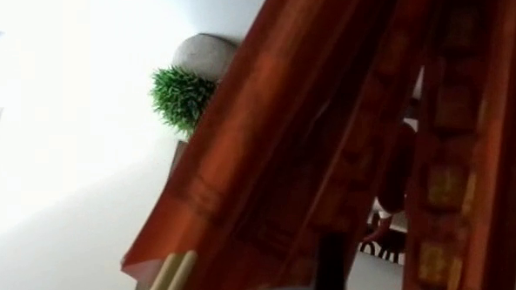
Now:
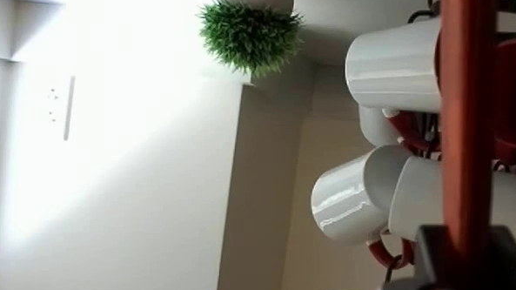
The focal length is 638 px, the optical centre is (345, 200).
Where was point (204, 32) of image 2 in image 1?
[153, 93]
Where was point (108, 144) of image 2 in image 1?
[29, 178]
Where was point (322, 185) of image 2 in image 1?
hidden
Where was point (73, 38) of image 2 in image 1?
[9, 68]
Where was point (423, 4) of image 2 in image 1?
hidden
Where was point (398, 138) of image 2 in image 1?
hidden
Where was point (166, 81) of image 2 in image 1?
[101, 125]
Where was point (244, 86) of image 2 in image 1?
[179, 142]
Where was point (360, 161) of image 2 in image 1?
hidden
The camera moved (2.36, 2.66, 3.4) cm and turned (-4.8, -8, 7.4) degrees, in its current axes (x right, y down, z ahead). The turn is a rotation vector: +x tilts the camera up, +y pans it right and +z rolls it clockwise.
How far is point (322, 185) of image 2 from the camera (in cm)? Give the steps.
Same point in image 1: hidden, so can't triangulate
Estimated depth ≈ 68.2 cm
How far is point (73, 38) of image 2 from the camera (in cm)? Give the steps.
Same point in image 1: (9, 68)
Lens distortion: small
Corrected for the turn = (9, 68) rotated by (4.8, 8, -7.4) degrees = (94, 59)
Shift in x = 94 − 73 = 21 px
Pixels from centre = 94 − 345 = -251 px
Depth = (focal length × move right − pixels from centre × move ahead) / shift = (638 × 2.36 − (-251) × 3.4) / 21 = (1505.68 − (-853.4)) / 21 = 2359.08 / 21 = 112.3 cm
